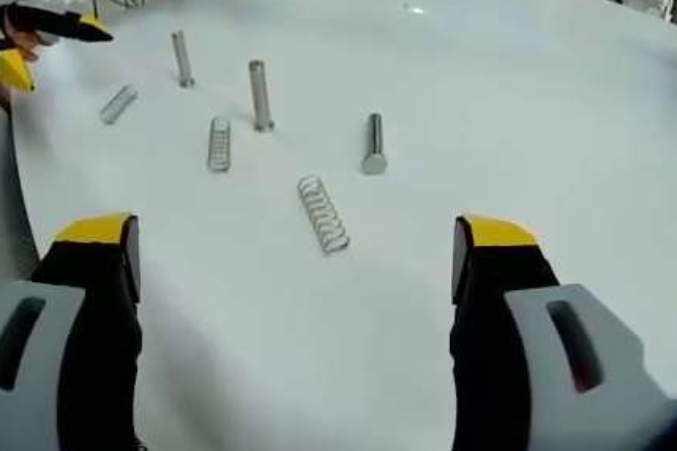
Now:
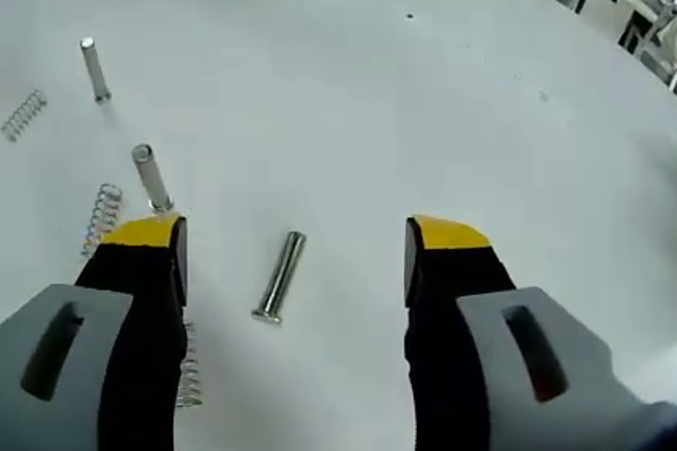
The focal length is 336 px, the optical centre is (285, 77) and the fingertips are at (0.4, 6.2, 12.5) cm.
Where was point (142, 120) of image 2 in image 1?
[226, 92]
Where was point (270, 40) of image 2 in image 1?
[305, 38]
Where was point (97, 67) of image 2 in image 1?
[184, 53]
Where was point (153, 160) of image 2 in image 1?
[262, 72]
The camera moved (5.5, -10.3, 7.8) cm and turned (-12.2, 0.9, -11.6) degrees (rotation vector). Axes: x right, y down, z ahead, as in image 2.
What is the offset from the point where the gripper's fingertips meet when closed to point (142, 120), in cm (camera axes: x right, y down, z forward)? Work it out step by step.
In image 1: (226, 92)
Lens distortion: small
Without the rotation = (226, 92) rotated by (12.2, -0.9, 11.6) degrees = (225, 7)
Parallax in y = 7 - 120 = -113 px
Pixels from centre = 7 - 77 = -70 px
Depth = (focal length × move down - pixels from centre × move ahead) / parallax = (336 × (-10.3) - (-70) × 7.8) / (-113) = (-3460.8 - (-546)) / (-113) = -2914.8 / (-113) = 25.8 cm
Right of the camera ≈ -11.8 cm
Down from the camera ≈ 3.6 cm
Offset = (right, down, depth) - fingertips = (-11.8, 3.6, 25.8) - (0.4, 6.2, 12.5) = (-12.2, -2.6, 13.3) cm
Between the fingers? no
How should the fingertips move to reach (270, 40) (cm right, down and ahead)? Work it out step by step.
In image 1: (305, 38)
Lens distortion: small
Without the rotation = (305, 38) rotated by (12.2, -0.9, 11.6) degrees = (316, -32)
Parallax in y = -32 - 40 = -72 px
Pixels from centre = -32 - 77 = -109 px
Depth = (focal length × move down - pixels from centre × move ahead) / parallax = (336 × (-10.3) - (-109) × 7.8) / (-72) = (-3460.8 - (-850.2)) / (-72) = -2610.6 / (-72) = 36.3 cm
Right of the camera = (x - centre x) × depth / focal length = (270 - 285) × 36.3 / 336 = -1.6 cm
Down from the camera = (y - centre y) × depth / focal length = (40 - 77) × 36.3 / 336 = -4.0 cm
Offset = (right, down, depth) - fingertips = (-1.6, -4.0, 36.3) - (0.4, 6.2, 12.5) = (-2.0, -10.2, 23.8) cm
Between the fingers? no
